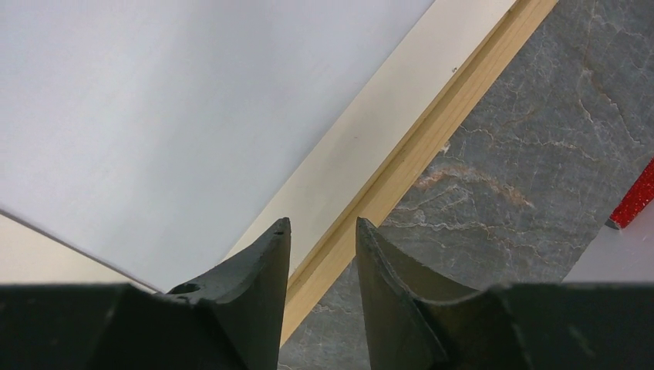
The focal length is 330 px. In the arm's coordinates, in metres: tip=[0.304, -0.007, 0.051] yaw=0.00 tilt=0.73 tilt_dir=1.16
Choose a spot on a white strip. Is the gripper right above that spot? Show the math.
White strip: at (323, 185)
Spot straight below the gripper: (297, 199)
Error right in the image ≈ 0.015 m
Error up in the image ≈ 0.007 m
Image right, in the arm's axes = (cos(yaw), sin(yaw)) = (cos(0.00), sin(0.00)) = (1.000, 0.000)
Image up, in the arm's axes = (-sin(yaw), cos(yaw)) = (0.000, 1.000)
Move = error right × image right + error up × image up = 0.015 × (1.000, 0.000) + 0.007 × (0.000, 1.000) = (0.015, 0.007) m
Goal = tip + move = (0.304, -0.007) + (0.015, 0.007) = (0.319, 0.000) m
Length of the move = √(0.015² + 0.007²) = 0.017 m
Lined up (within 0.02 m)? 0.017 < 0.02, so yes
